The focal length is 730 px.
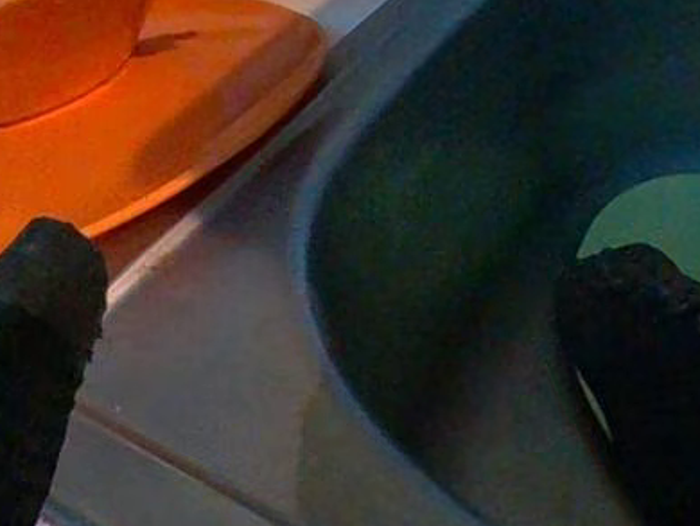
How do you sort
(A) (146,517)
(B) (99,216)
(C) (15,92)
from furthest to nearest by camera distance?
(C) (15,92)
(B) (99,216)
(A) (146,517)

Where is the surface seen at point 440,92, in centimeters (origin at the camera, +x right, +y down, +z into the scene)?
(3.4, -6.5, 27.0)

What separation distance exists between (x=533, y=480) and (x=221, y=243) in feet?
0.600

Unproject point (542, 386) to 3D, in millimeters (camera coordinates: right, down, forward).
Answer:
(85, 54, 330)

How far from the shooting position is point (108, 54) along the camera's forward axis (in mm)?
255

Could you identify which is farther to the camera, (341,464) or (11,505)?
(341,464)

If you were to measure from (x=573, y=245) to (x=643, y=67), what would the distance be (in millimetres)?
95

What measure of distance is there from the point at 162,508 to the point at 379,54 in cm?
18.3

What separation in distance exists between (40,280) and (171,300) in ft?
0.313

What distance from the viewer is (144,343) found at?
0.539 feet

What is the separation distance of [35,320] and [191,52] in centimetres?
22.7

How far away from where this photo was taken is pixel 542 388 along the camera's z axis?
12.97 inches

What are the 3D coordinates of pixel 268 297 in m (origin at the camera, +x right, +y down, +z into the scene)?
(-0.020, 0.008, 0.173)

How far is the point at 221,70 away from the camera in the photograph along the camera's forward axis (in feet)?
0.854

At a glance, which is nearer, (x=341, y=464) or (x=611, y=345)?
(x=611, y=345)

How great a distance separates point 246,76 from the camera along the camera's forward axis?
248 mm

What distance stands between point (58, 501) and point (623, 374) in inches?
4.25

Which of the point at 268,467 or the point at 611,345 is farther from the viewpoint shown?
the point at 268,467

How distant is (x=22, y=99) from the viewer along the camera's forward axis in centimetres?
24.7

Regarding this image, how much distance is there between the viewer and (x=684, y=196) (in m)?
0.389

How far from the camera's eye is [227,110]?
234mm

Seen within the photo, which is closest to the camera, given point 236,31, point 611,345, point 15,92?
point 611,345

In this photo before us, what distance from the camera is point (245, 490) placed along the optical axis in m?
0.131
